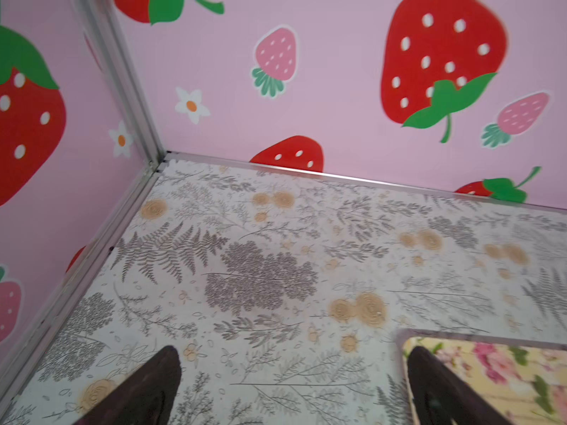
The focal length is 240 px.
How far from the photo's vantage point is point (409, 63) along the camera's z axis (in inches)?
12.96

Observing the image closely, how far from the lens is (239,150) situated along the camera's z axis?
444 mm

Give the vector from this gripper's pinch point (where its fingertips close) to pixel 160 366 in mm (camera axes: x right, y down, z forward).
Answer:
(-48, -4, -10)

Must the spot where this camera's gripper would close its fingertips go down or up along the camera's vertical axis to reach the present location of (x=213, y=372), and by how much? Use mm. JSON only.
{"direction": "down", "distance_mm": 111}

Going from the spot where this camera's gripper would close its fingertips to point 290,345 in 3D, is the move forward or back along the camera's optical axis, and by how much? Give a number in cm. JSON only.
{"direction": "forward", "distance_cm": 18.4}

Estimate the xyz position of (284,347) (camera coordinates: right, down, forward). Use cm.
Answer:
(0.1, 15.0, 27.5)

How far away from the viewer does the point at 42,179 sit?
1.096 ft

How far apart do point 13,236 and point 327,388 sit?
41.4 cm

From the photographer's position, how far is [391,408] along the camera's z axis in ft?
0.787

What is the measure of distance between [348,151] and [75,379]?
18.15 inches

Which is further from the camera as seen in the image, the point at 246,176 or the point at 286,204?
the point at 246,176

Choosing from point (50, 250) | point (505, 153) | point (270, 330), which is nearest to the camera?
point (270, 330)

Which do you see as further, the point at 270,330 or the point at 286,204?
the point at 286,204

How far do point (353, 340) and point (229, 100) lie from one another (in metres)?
0.369

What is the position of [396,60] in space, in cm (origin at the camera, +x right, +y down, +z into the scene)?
(15.7, -19.7, 32.8)

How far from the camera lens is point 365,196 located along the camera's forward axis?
1.448 ft

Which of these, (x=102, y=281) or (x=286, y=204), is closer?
(x=102, y=281)

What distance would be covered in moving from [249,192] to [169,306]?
0.211 meters

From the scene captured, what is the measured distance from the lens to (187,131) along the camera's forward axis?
1.400 ft

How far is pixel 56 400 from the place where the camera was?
243 mm

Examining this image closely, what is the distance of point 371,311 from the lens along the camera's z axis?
0.997 feet

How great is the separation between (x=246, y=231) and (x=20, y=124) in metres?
0.294

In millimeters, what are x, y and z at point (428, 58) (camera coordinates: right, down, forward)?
(201, -198, 324)

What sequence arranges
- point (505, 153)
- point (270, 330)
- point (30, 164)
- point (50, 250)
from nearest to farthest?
point (270, 330) → point (30, 164) → point (50, 250) → point (505, 153)

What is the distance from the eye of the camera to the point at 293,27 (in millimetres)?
310

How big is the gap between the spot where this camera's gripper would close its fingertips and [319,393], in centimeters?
20.5

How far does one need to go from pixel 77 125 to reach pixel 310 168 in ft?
1.198
